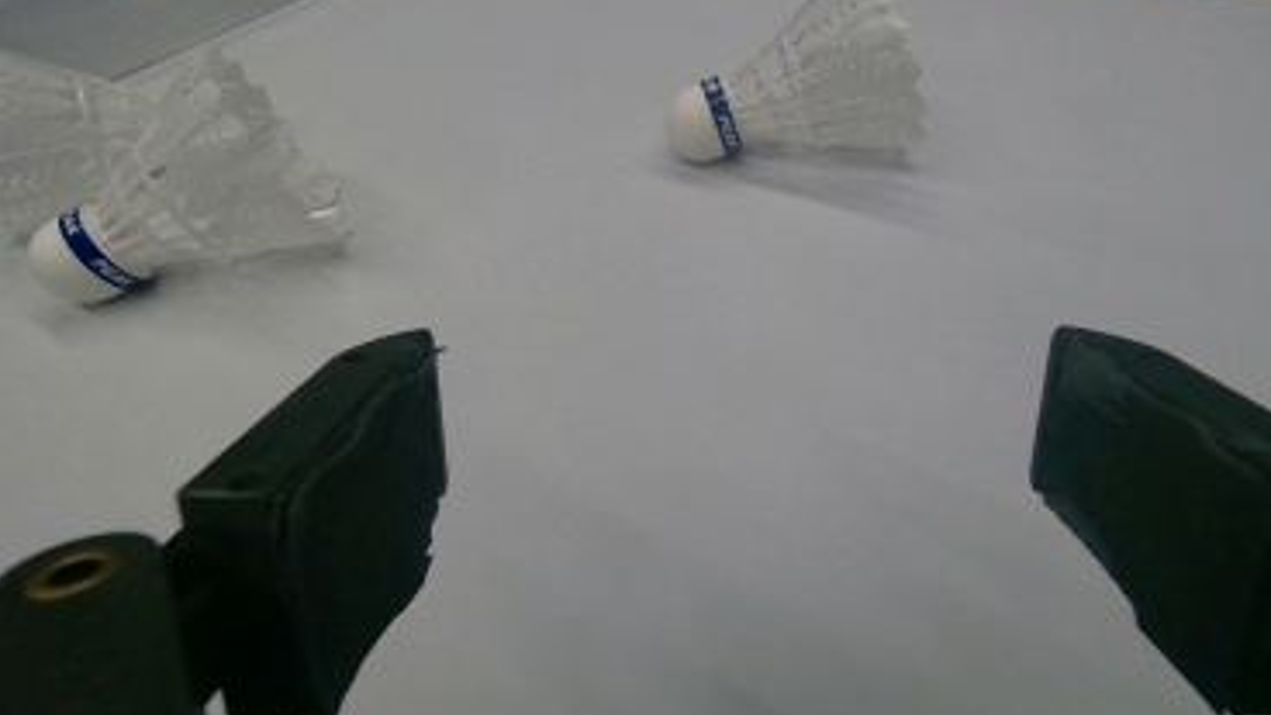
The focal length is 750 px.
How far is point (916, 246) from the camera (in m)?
0.225
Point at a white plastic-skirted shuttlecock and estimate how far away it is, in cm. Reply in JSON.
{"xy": [43, 122], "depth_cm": 23.4}
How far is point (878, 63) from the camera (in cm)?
22.4
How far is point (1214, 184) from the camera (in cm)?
24.2
